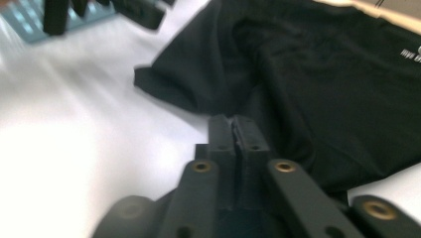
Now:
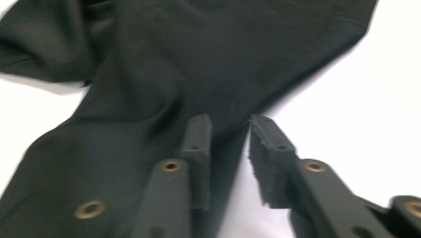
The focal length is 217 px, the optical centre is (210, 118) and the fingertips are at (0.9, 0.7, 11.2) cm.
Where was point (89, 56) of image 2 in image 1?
[230, 99]
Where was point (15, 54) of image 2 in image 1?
[168, 85]
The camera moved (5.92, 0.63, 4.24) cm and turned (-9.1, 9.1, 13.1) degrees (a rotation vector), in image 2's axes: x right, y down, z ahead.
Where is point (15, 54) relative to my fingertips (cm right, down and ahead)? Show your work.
Same point in image 1: (168, 85)
Lens distortion: small
Corrected for the turn = (168, 85) rotated by (9.1, -9.1, -13.1) degrees = (118, 62)
Disparity in x = 118 - 15 = 103 px
Pixels from centre = 118 - 210 = -92 px
Depth = (focal length * move right - pixels from centre * move ahead) / disparity = (217 * 5.92 - (-92) * 4.24) / 103 = (1284.64 - (-390.08)) / 103 = 1674.72 / 103 = 16.3 cm
Right of the camera: about -14.8 cm
Down from the camera: about -4.9 cm
From the fingertips = (right, down, depth) - fingertips = (-14.8, -4.9, 16.3) - (0.9, 0.7, 11.2) = (-15.7, -5.6, 5.1) cm
Between the fingers? no
